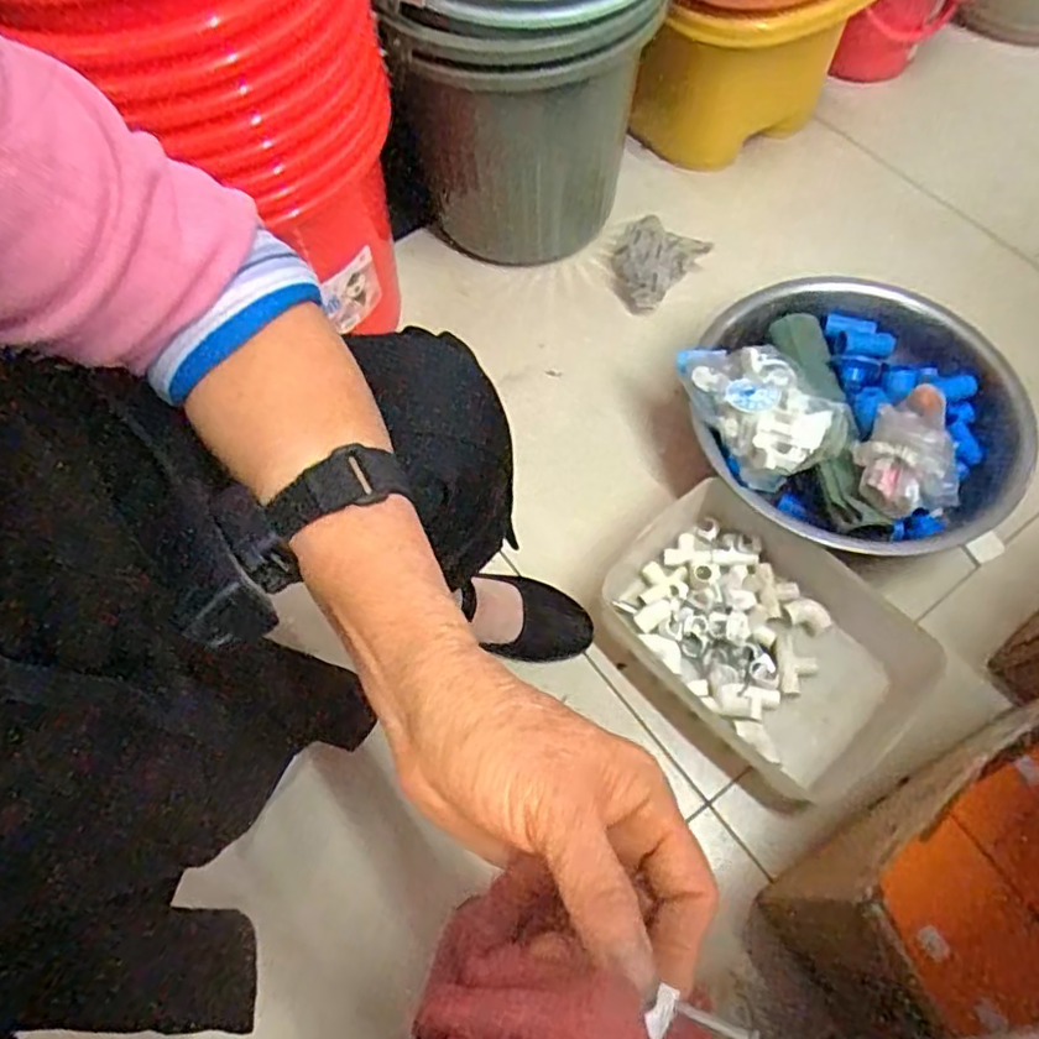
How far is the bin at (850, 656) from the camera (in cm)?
73.1
